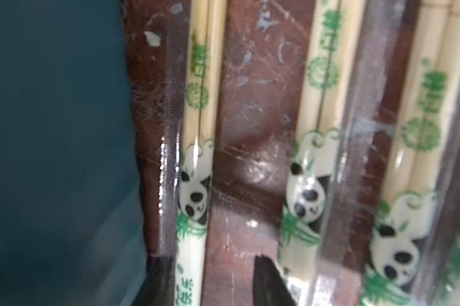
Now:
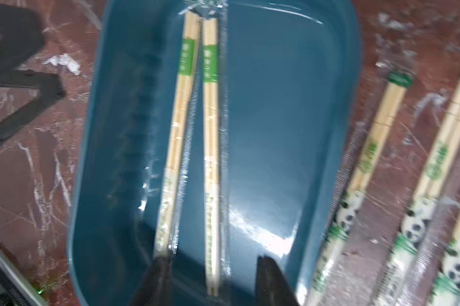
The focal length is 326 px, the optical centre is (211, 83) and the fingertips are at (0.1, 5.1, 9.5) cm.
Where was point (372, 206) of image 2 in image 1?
[233, 164]
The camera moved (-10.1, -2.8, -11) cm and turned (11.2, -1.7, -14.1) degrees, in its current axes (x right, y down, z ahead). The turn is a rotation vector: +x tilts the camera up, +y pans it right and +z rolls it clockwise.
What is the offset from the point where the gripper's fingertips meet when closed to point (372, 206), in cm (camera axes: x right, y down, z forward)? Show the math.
In image 1: (233, 164)
Lens distortion: small
With the camera's turn undone = (233, 164) rotated by (-11.2, 1.7, 14.1) degrees = (214, 240)
Parallax in x = 214 - 372 = -158 px
Pixels from centre = 214 - 211 = 3 px
Depth = (focal length * move right - pixels from centre * move ahead) / parallax = (326 * (-10.1) - 3 * (-11)) / (-158) = (-3292.6 - (-33)) / (-158) = -3259.6 / (-158) = 20.6 cm
Right of the camera ≈ 10.2 cm
Down from the camera ≈ 7.3 cm
From the fingertips = (right, down, depth) - fingertips = (10.2, 7.3, 20.6) - (0.1, 5.1, 9.5) = (10.1, 2.2, 11.1) cm
Would closing now pinch that exact spot? no
